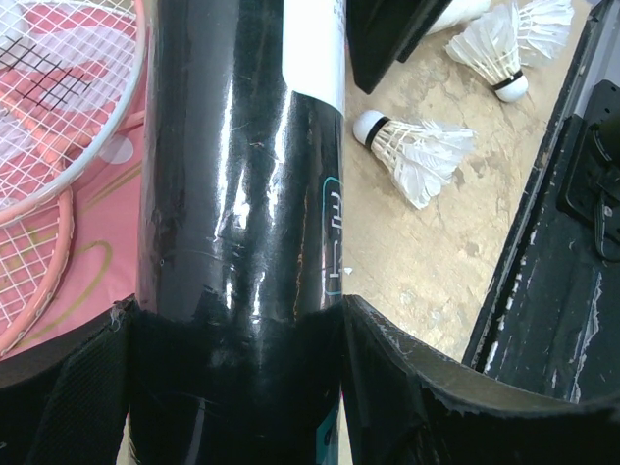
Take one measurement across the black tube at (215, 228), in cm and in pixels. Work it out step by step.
Physical span ≈ 5.7 cm
Opposite edges: (141, 228), (340, 229)
Span in pixels = √((340 − 141)² + (229 − 228)²) = 199 px
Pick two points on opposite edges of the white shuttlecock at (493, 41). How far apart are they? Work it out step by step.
Physical span ≈ 7.5 cm
Opposite edges: (474, 19), (527, 81)
Span in pixels = √((527 − 474)² + (81 − 19)²) = 82 px
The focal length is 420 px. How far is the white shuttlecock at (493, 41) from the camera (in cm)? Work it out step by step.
Distance = focal length × physical span / span in pixels = 420 × 7.5 / 82 = 38.4 cm
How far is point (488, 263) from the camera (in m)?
0.320
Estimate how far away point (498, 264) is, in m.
0.322
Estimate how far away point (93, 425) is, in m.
0.103
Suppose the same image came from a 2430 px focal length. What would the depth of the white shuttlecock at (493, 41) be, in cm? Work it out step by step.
Distance = focal length × physical span / span in pixels = 2430 × 7.5 / 82 = 222.3 cm
